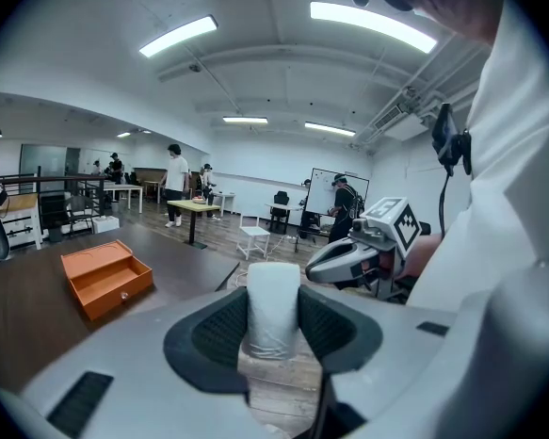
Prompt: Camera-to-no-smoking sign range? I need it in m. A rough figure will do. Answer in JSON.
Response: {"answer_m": null}

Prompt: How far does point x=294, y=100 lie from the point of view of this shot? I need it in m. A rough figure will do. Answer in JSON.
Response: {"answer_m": 2.9}

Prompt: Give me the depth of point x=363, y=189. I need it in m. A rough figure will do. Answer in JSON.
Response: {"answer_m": 2.7}

